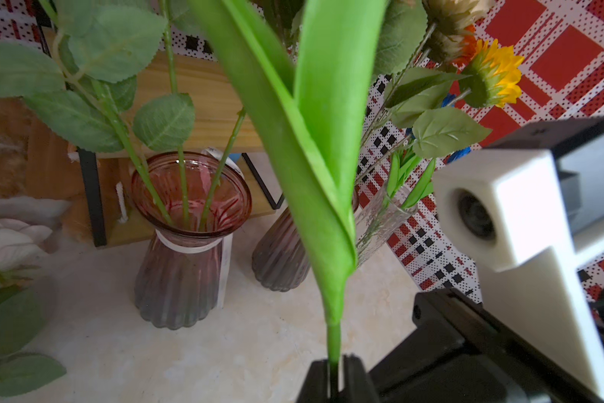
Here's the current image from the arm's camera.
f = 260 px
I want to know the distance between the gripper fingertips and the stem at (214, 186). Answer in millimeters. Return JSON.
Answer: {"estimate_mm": 233}
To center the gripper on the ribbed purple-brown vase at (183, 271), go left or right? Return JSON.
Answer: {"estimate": "left"}
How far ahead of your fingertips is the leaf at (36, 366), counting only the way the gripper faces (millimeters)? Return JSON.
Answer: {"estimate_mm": 118}
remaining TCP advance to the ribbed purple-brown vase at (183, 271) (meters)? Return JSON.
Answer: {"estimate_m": 0.159}
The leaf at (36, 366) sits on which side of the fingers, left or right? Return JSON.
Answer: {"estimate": "left"}
